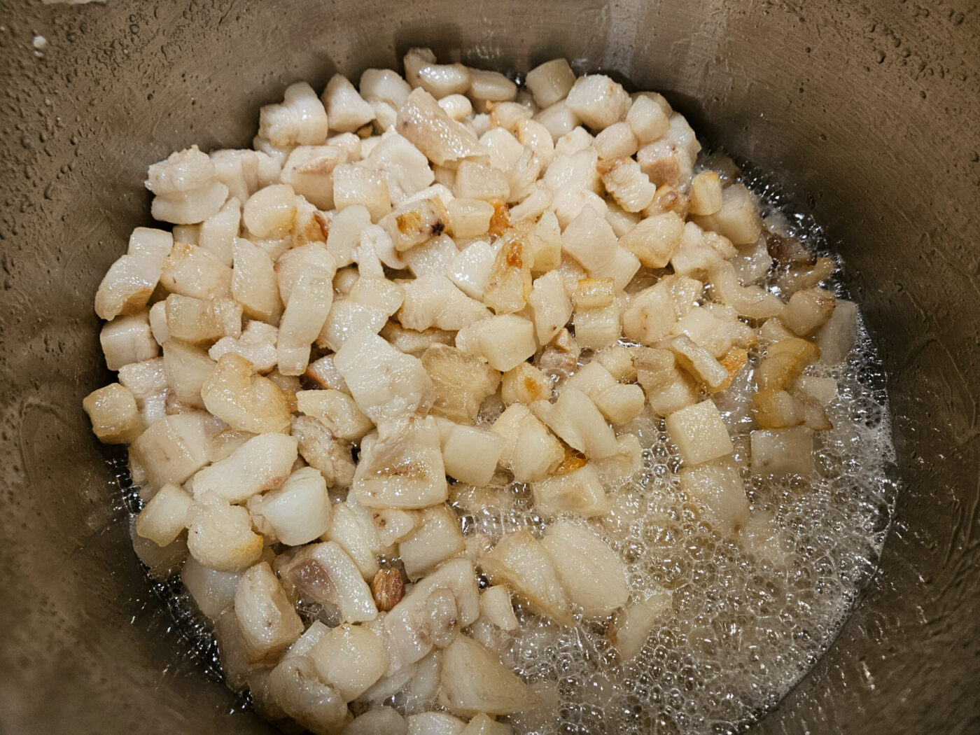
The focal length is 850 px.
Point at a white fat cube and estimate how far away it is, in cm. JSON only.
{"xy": [248, 468], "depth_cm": 18.8}
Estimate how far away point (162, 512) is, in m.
0.187
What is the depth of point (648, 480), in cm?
21.1
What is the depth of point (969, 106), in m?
0.204
